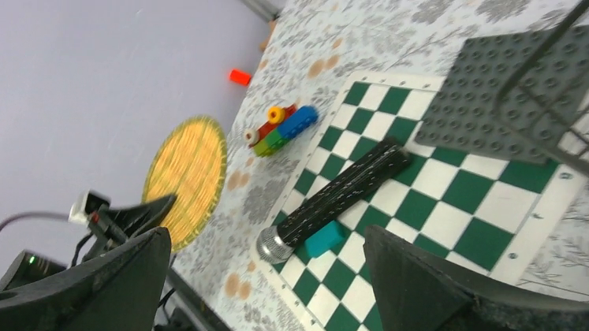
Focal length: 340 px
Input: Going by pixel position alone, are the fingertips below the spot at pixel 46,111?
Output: yes
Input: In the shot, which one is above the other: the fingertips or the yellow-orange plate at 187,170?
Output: the yellow-orange plate at 187,170
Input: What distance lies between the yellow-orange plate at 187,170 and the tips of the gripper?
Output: 31.3 centimetres
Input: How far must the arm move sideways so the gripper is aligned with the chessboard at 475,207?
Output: right by 18.9 centimetres
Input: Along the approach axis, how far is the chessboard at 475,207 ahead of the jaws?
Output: 10.5 centimetres
